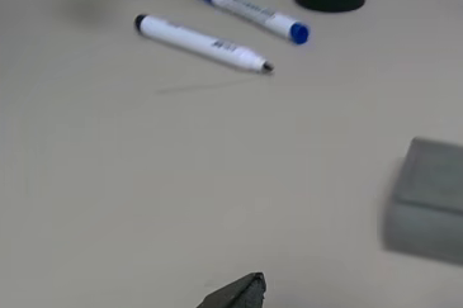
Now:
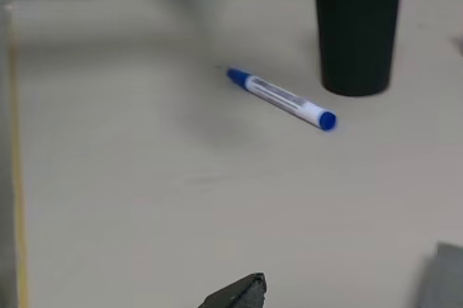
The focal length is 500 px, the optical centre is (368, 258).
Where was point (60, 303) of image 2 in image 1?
[14, 206]
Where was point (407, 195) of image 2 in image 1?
[383, 104]
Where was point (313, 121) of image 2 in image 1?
[284, 33]
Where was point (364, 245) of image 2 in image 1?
[338, 149]
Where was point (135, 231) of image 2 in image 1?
[94, 138]
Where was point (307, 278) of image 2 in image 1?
[278, 180]
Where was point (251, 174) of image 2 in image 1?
[219, 84]
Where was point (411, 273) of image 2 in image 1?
[387, 175]
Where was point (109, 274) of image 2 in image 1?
[67, 178]
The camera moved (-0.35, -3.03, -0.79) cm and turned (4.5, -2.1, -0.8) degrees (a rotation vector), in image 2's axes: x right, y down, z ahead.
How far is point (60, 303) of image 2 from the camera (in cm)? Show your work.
Match in image 1: (14, 206)
Lens distortion: too large to triangulate
Depth by eye: about 24.3 cm
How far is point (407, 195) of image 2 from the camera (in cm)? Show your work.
Match in image 1: (383, 104)
Lens distortion: small
With the camera's turn undone = (383, 104) rotated by (-4.5, 2.1, 0.8) degrees = (403, 146)
Shift in y = 146 - 195 = -49 px
Pixels from centre = 146 - 258 = -112 px
Depth = (focal length * move down - pixels from centre * move ahead) / shift = (500 * (-3.03) - (-112) * (-0.79)) / (-49) = (-1515 - 88.48) / (-49) = -1603.48 / (-49) = 32.7 cm
